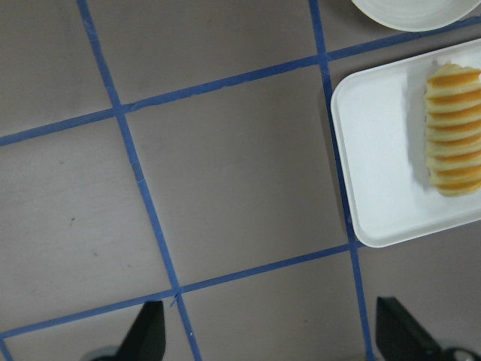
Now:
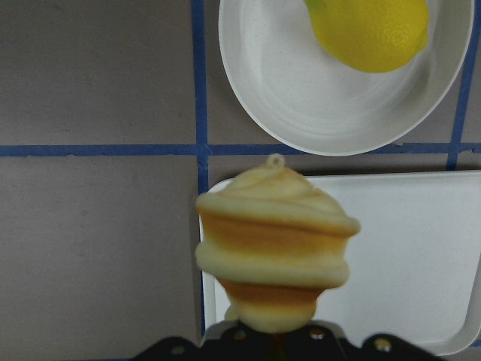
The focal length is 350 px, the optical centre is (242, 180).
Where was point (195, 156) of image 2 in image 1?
[317, 65]
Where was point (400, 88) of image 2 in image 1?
out of view
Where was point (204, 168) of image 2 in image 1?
[326, 73]
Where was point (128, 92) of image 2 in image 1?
[261, 24]
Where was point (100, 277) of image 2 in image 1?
[258, 187]
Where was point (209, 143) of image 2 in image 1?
[327, 51]
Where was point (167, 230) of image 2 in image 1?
[305, 134]
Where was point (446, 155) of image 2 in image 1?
out of view
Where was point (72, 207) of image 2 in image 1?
[230, 131]
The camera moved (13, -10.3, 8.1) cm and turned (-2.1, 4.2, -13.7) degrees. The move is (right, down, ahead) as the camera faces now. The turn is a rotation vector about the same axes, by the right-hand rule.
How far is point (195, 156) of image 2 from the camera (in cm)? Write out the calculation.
In image 1: (317, 65)
Lens distortion: small
With the camera's turn undone = (317, 65) rotated by (2.1, -4.2, 13.7) degrees = (318, 71)
Disparity in x = 318 - 195 = 123 px
Pixels from centre = 318 - 242 = 76 px
Depth = (focal length * move right - pixels from centre * move ahead) / disparity = (350 * 13 - 76 * 8.1) / 123 = (4550 - 615.6) / 123 = 3934.4 / 123 = 32.0 cm
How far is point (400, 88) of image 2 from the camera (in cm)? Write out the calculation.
In image 1: out of view, so can't triangulate
Depth by eye: about 30.4 cm
